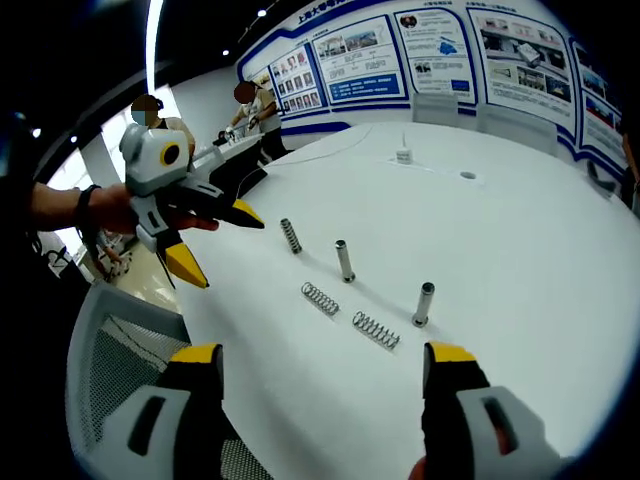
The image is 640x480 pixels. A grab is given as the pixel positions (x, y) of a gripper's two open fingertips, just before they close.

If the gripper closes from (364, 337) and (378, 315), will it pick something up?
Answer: Yes

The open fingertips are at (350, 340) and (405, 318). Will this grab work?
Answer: No

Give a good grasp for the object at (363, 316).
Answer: [[361, 344], [388, 312]]

